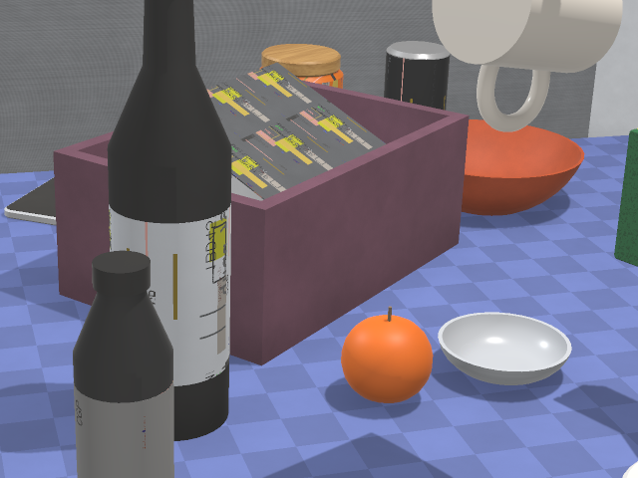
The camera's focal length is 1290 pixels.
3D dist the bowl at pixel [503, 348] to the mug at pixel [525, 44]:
342 millimeters
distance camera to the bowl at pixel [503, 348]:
958 millimeters
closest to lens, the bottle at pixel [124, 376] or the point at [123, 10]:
The bottle at pixel [124, 376]
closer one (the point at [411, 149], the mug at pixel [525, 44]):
The mug at pixel [525, 44]
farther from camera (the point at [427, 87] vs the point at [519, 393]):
The point at [427, 87]
